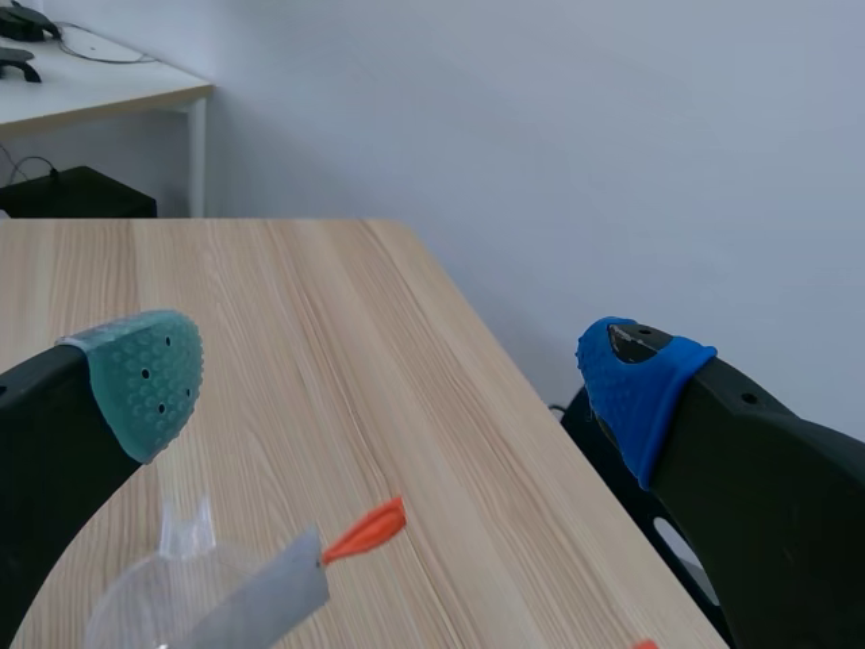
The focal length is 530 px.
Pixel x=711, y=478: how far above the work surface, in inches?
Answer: 13.5
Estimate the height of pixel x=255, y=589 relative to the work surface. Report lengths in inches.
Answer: 3.3
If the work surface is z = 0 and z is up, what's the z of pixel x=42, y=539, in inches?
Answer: 12.4
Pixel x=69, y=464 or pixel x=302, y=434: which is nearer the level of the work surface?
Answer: pixel x=302, y=434
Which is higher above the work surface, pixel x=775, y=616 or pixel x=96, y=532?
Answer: pixel x=775, y=616
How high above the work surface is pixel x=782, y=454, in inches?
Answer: 14.1
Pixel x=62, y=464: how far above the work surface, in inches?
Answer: 12.7
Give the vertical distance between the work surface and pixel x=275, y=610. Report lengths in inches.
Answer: 3.9
